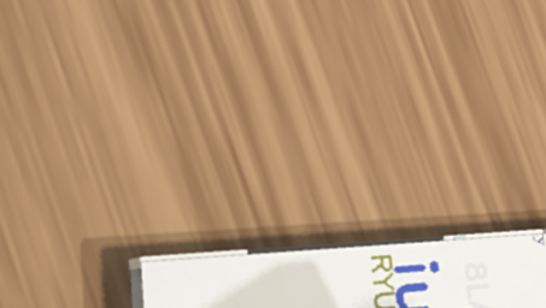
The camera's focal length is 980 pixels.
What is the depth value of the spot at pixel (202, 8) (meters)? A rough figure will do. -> 0.21 meters
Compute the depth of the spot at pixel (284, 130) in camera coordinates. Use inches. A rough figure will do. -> 8 inches
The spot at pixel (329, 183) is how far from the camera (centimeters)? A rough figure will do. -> 21 centimeters
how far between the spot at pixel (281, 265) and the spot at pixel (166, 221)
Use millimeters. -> 27 millimeters
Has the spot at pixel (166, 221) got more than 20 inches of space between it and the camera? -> no
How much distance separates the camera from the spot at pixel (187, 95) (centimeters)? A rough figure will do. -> 21 centimeters
